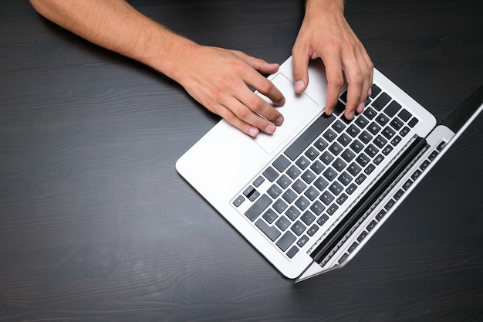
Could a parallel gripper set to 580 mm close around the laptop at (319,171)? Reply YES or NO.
YES
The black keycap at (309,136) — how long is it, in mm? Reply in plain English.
Looks like 90 mm.
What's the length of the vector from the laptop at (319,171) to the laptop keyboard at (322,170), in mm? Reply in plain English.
Just about 5 mm.
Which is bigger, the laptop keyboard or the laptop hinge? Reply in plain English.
The laptop keyboard is bigger.
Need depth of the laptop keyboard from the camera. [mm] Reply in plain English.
Looks like 953 mm.
